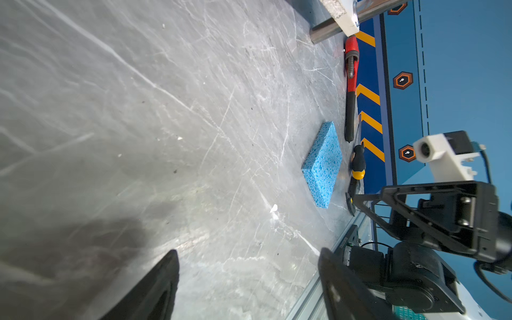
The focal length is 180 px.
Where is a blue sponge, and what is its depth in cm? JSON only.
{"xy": [320, 168], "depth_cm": 26.3}
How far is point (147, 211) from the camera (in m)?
0.106
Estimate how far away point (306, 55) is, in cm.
27.9
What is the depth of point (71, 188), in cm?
8.3
